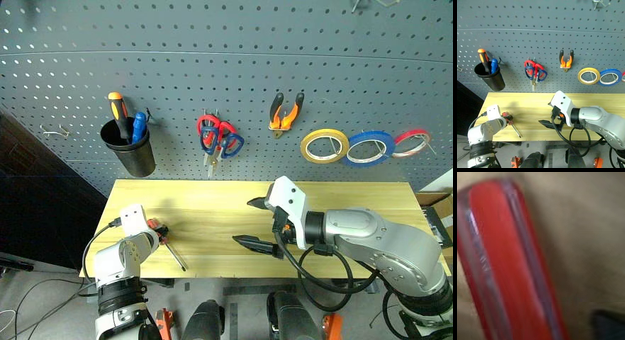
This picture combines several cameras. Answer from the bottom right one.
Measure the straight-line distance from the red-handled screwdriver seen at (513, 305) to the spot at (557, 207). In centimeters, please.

About 3.8 centimeters.

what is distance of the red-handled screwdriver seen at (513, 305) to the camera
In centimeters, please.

Estimated at 8.6 centimeters.

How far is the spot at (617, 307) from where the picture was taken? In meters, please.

Somewhere near 0.110 meters.

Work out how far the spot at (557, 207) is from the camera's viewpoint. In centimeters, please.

I'd estimate 10.9 centimeters.

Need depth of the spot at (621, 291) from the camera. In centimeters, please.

The spot at (621, 291) sits about 11.3 centimeters away.

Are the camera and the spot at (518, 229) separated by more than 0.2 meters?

No

